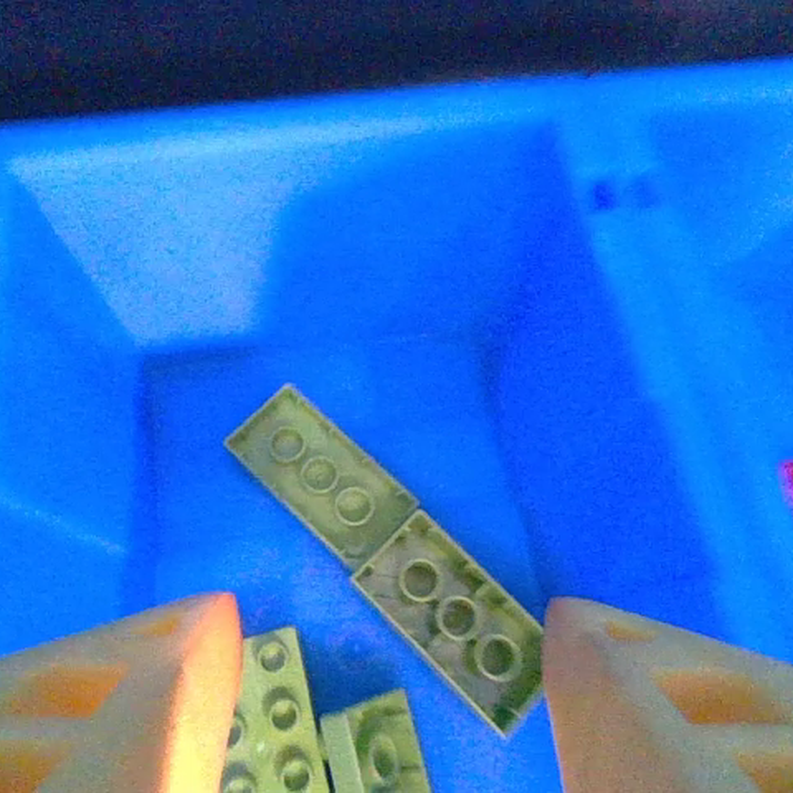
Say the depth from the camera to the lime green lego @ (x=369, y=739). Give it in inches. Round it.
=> 7 in
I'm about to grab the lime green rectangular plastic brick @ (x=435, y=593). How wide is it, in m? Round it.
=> 0.03 m
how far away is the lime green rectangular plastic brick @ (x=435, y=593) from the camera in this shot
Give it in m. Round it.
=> 0.20 m
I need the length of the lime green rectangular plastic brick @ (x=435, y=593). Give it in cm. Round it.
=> 6 cm
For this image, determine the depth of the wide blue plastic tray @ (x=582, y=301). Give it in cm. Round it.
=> 16 cm
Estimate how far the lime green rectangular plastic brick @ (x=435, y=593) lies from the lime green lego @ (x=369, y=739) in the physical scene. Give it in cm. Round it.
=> 4 cm
